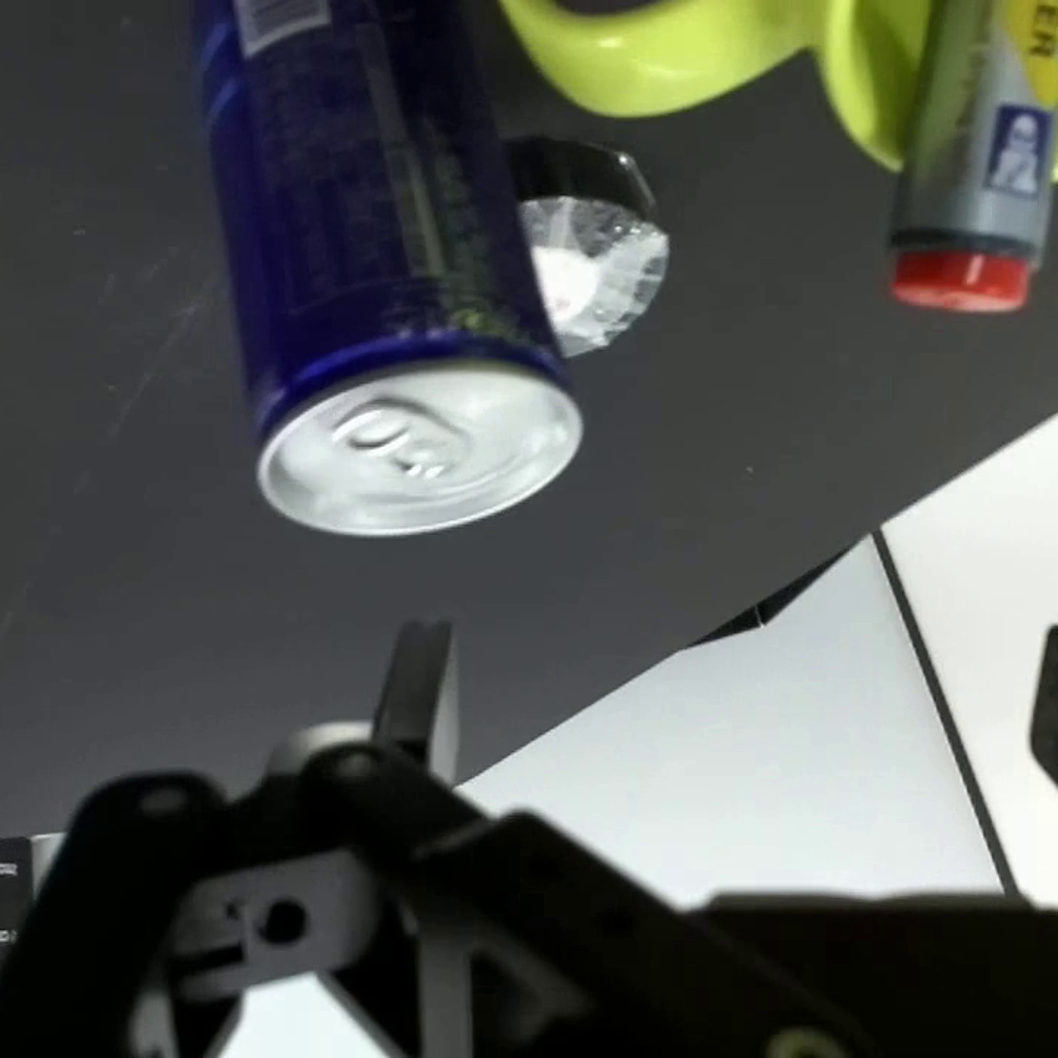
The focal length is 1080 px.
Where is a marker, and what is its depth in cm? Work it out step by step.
Pixel: (976, 146)
Opposite edges: (907, 141), (1055, 161)
Span in pixels = √((1055 − 907)² + (161 − 141)²) = 149 px
Real span ≈ 1.9 cm
Depth = focal length × real span ÷ span in pixels = 1080 × 1.9 ÷ 149 = 13.8 cm
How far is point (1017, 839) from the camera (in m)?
1.070
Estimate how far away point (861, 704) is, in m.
1.147
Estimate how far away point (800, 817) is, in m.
1.127
